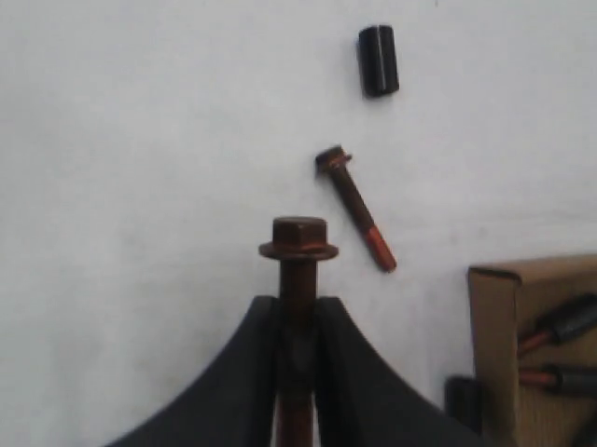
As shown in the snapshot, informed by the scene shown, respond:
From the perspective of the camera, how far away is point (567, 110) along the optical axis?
275 mm

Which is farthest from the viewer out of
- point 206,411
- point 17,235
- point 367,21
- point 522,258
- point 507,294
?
point 522,258

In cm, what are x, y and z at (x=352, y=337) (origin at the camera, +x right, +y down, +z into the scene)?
(1.1, 2.7, 9.3)

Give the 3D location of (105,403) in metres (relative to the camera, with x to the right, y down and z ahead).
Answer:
(-0.089, 0.092, 0.212)

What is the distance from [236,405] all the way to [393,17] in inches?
9.02

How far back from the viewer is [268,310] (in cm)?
10.4

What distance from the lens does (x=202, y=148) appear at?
0.22m

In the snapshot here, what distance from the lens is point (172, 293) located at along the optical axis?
21.8 centimetres

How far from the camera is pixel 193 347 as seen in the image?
0.725 ft

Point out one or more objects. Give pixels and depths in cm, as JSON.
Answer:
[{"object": "held bolt", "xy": [298, 244], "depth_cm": 10.8}]

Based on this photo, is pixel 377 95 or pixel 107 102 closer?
pixel 107 102

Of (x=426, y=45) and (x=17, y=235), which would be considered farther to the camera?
(x=426, y=45)

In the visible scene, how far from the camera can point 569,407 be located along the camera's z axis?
0.886ft

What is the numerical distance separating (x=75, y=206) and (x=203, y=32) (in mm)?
102

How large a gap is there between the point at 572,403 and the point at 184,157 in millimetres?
262

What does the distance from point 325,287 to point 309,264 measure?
0.13 meters

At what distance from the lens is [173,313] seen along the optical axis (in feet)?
0.72

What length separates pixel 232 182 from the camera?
8.86 inches
